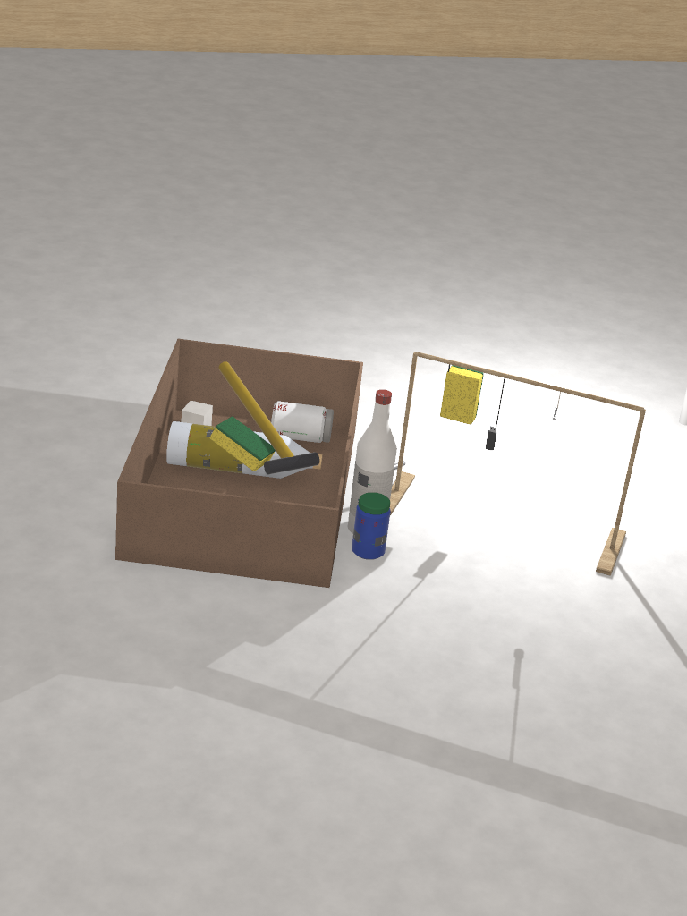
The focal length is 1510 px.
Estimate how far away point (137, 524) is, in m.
2.749
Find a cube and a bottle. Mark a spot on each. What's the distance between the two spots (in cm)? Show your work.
Cube: pixel (197, 413), depth ≈ 319.0 cm
Bottle: pixel (374, 456), depth ≈ 284.6 cm
Difference across the image ≈ 37.8 cm
Depth difference = 319.0 - 284.6 = 34.4 cm
Straight-line distance = √(difference across the image² + depth difference²) = √(37.8² + 34.4²) = 51.1 cm
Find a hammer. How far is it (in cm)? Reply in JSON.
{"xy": [268, 430], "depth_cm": 302.6}
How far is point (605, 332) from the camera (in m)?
3.881
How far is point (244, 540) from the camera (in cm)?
274.7
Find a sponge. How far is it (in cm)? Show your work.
Pixel: (242, 443)
Edges: (218, 425), (265, 460)
Size in the image = √((265 - 218)² + (460 - 425)²) = 59 px
Physical size ≈ 11.8 cm
Distance from the camera = focal length × physical size / size in the image = 1510 × 11.8 / 59 = 302.0 cm
